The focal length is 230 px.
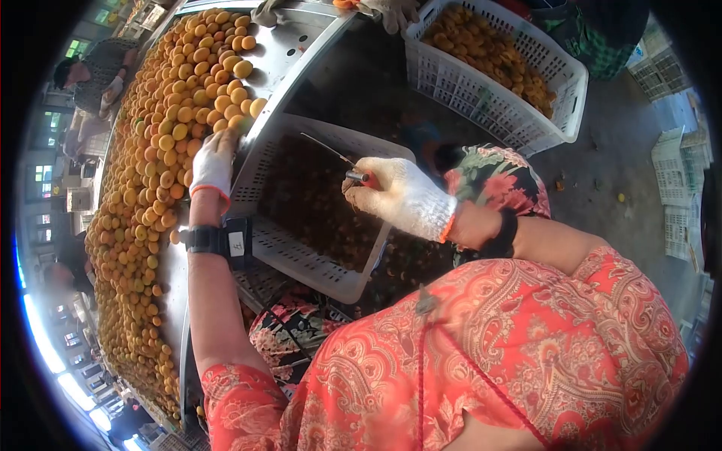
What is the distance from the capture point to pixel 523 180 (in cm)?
23.8

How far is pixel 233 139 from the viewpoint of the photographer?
0.294 metres

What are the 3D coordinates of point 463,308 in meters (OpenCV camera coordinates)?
(0.083, 0.076, 0.179)

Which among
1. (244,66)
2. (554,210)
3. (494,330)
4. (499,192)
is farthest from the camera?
(554,210)

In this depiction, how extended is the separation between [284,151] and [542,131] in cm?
81.8

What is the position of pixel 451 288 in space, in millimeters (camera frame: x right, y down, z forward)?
(81, 65, 209)

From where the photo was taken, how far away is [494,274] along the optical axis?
0.609ft

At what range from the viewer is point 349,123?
0.772m

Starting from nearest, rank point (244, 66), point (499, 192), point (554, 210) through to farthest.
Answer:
point (499, 192) → point (244, 66) → point (554, 210)

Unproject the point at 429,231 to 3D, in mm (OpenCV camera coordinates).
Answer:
(61, 9, 229)

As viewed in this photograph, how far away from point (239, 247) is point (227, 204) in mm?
78

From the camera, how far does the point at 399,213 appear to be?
229 mm

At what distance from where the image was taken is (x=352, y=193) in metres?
0.257

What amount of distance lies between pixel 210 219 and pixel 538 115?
68.4 cm

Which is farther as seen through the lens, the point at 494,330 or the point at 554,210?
the point at 554,210

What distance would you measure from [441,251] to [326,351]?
0.554m

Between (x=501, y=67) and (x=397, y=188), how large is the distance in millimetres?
671

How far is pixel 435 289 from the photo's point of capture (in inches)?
8.90

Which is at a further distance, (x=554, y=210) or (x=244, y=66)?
(x=554, y=210)

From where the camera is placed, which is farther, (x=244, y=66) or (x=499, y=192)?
(x=244, y=66)

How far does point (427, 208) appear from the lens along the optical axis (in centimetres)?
22.2

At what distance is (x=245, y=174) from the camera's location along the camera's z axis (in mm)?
705

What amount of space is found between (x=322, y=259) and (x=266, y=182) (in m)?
0.398
